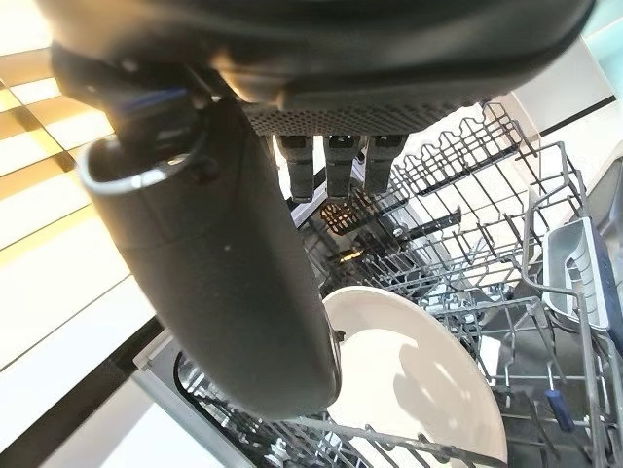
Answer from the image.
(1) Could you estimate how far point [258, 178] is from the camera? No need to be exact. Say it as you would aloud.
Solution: fifty-seven millimetres
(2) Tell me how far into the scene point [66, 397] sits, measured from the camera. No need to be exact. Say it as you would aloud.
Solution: two hundred twenty-eight millimetres
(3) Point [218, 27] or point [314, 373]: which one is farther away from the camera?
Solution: point [314, 373]
